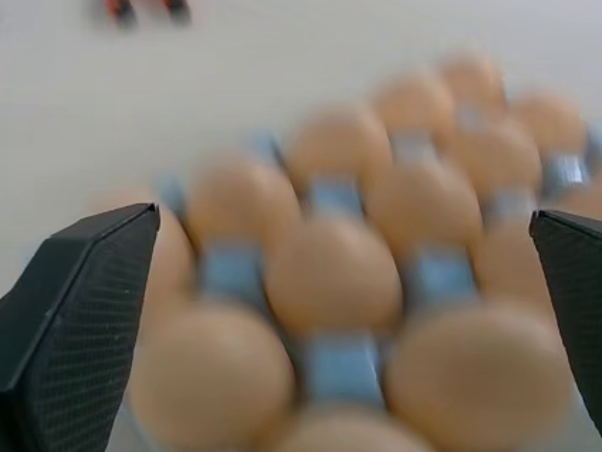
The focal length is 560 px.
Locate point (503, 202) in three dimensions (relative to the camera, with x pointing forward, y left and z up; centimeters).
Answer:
(20.6, -7.5, 0.9)

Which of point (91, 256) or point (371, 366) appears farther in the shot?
point (371, 366)

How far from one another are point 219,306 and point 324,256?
3.4 cm

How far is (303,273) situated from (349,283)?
0.55 inches

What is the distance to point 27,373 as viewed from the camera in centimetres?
5.9

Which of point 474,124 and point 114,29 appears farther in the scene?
point 114,29

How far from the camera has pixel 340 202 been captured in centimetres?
20.3

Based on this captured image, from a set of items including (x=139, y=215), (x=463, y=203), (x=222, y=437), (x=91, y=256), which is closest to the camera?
(x=91, y=256)

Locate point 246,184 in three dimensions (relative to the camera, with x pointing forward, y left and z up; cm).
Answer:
(18.7, 1.8, 1.4)

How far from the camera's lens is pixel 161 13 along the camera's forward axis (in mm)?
408

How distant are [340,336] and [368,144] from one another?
0.272 feet

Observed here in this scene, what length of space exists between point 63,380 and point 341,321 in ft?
0.336

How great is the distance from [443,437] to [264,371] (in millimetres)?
46

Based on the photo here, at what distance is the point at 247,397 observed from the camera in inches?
5.31

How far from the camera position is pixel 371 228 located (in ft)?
0.642

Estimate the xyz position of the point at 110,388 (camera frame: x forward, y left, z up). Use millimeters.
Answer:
(80, 27, -23)

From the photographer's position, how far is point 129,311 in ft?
0.294

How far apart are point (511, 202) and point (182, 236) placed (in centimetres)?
12.0

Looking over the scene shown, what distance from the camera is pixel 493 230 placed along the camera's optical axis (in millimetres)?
188

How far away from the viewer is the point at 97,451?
76 millimetres

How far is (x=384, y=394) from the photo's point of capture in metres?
0.148

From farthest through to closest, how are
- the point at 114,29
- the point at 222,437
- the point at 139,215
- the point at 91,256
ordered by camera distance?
the point at 114,29 → the point at 222,437 → the point at 139,215 → the point at 91,256

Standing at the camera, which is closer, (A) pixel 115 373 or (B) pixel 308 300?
(A) pixel 115 373
